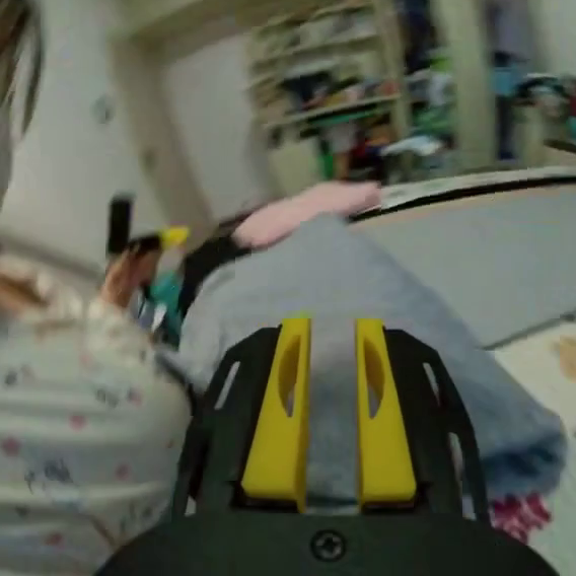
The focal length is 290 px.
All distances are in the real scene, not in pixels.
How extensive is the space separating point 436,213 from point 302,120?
3.187m

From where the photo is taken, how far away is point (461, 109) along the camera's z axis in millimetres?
2802

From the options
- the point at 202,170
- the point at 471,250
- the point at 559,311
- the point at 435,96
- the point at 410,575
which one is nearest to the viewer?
the point at 410,575

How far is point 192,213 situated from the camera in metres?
4.043

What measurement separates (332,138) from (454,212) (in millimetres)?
3322

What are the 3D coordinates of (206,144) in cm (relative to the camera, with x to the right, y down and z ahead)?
(-127.1, -217.6, 405.0)

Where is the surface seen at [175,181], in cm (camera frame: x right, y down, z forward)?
(-157.2, -149.5, 375.7)

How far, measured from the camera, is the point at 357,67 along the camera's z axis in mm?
3211

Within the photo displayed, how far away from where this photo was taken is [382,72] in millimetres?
3067

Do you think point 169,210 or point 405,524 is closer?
point 405,524

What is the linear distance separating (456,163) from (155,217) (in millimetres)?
3893

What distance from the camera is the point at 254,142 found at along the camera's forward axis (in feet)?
13.090

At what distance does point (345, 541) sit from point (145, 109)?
4527 millimetres

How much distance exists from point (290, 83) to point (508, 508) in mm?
4226

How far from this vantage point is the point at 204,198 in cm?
446.3

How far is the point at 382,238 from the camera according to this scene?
2.606 ft

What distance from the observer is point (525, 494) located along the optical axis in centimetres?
18.3

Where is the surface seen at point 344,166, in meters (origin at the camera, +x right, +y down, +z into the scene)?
(0.751, -1.725, 3.837)

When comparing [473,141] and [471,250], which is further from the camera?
[473,141]

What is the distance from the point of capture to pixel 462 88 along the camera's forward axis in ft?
8.690

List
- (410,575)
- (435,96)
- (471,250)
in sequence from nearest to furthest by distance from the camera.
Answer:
(410,575), (471,250), (435,96)

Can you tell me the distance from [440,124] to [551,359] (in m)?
3.840
